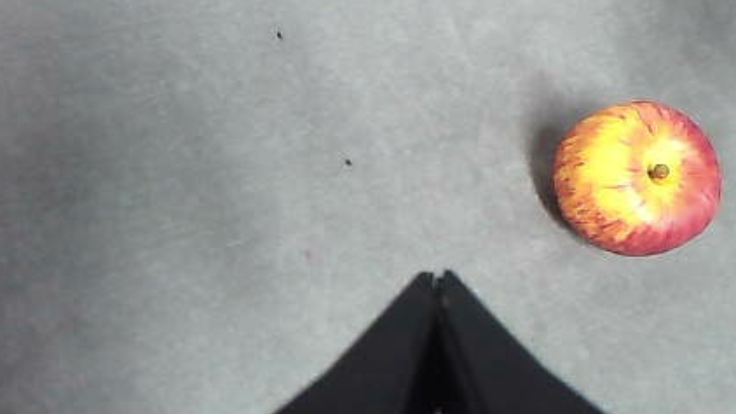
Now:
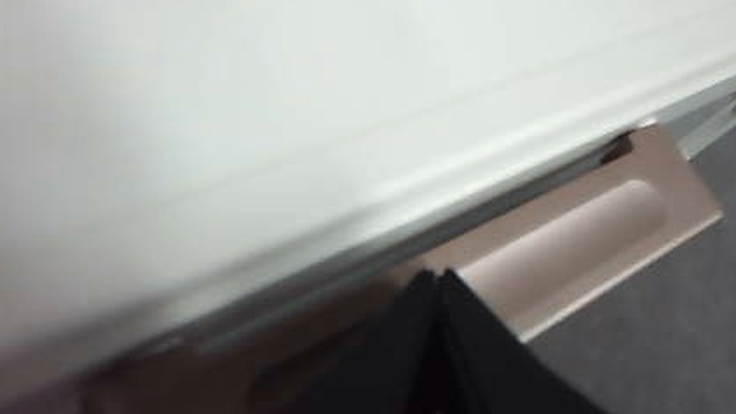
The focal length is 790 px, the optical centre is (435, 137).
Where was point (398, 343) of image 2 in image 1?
on the gripper
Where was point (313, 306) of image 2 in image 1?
out of view
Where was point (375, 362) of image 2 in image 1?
on the gripper
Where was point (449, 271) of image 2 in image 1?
on the gripper
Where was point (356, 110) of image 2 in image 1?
out of view
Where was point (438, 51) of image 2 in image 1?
out of view
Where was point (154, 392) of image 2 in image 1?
out of view
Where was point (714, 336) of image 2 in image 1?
out of view
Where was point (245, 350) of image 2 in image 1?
out of view
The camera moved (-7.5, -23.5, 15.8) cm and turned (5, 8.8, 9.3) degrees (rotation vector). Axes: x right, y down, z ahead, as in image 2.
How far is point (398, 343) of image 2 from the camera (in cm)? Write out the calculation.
In image 1: it moves with the camera, so can't triangulate
Estimated depth ≈ 10.3 cm
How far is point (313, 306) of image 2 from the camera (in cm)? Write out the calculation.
In image 1: out of view, so can't triangulate
Estimated depth ≈ 13.2 cm
